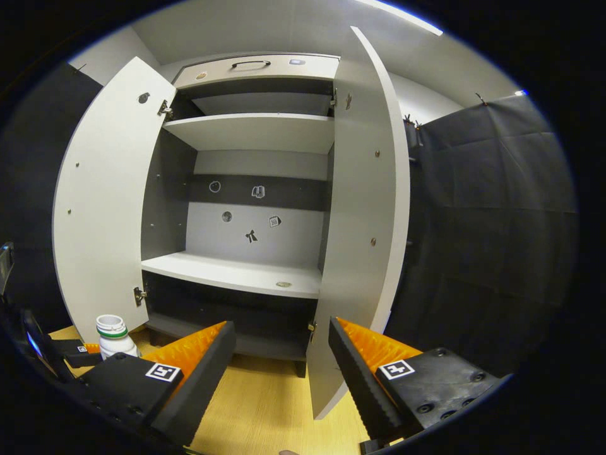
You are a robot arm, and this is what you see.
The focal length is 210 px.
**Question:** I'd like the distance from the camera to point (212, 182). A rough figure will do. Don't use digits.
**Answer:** Six hundred fifty-four millimetres.

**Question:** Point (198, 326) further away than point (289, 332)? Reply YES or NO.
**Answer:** NO.

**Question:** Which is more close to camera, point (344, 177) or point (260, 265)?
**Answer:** Point (344, 177).

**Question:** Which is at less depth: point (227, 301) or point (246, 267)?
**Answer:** Point (246, 267).

